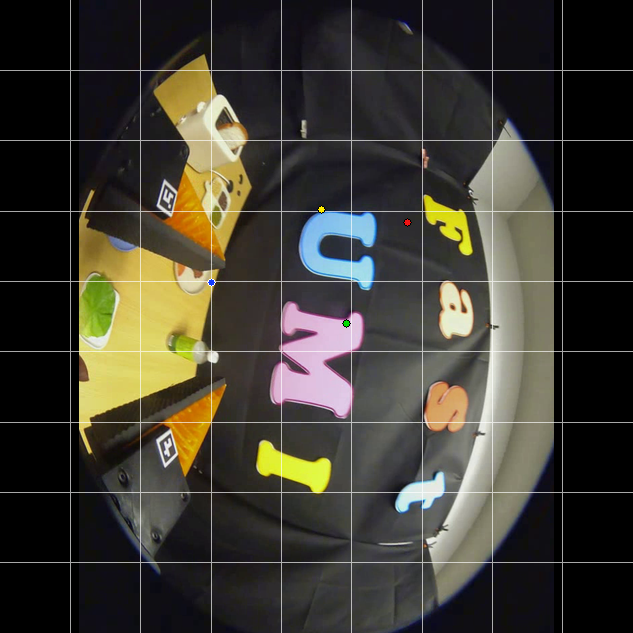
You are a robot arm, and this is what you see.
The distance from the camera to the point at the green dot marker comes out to twenty-nine inches.
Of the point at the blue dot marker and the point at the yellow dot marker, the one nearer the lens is the point at the blue dot marker.
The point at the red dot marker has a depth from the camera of thirty-three inches.
